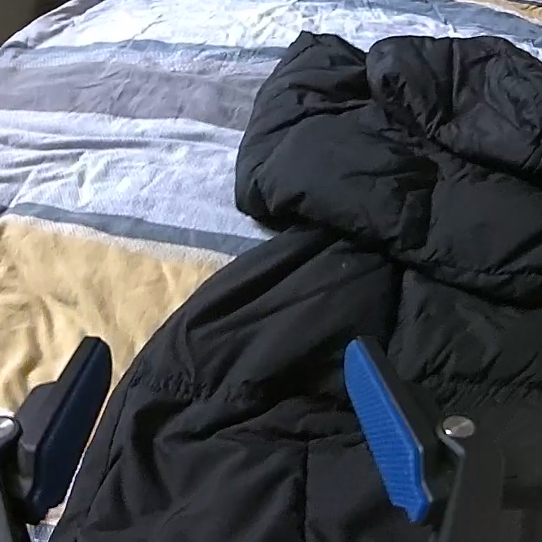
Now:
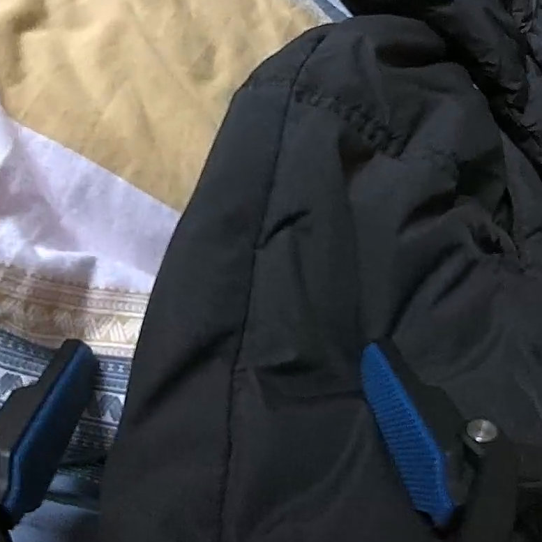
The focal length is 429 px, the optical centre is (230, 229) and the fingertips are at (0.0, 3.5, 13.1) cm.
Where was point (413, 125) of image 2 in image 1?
[227, 365]
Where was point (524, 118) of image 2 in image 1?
[424, 251]
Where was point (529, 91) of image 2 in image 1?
[430, 214]
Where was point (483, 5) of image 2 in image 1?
[342, 172]
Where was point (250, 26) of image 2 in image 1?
[161, 310]
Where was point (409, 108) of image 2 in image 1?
[220, 355]
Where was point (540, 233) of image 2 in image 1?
[427, 379]
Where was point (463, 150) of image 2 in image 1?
[266, 368]
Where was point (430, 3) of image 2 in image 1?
[292, 205]
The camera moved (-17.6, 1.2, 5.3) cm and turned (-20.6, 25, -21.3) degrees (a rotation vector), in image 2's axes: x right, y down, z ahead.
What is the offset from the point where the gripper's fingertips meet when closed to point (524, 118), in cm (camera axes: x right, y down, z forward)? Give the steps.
Same point in image 1: (424, 251)
Lens distortion: too large to triangulate
Depth ~ 21.9 cm
Right of the camera ~ 18.7 cm
Down from the camera ~ -7.1 cm
From the fingertips = (right, down, depth) - fingertips = (18.7, -7.1, 21.9) - (0.0, 3.5, 13.1) = (18.7, -10.6, 8.8) cm
If I closed now, would that point be between the fingertips? no
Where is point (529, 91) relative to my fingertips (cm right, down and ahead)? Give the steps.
Same point in image 1: (430, 214)
Lens distortion: too large to triangulate
Depth ~ 22.8 cm
Right of the camera ~ 20.3 cm
Down from the camera ~ -9.4 cm
From the fingertips = (right, down, depth) - fingertips = (20.3, -9.4, 22.8) - (0.0, 3.5, 13.1) = (20.3, -12.9, 9.7) cm
If I closed now, would that point be between the fingertips? no
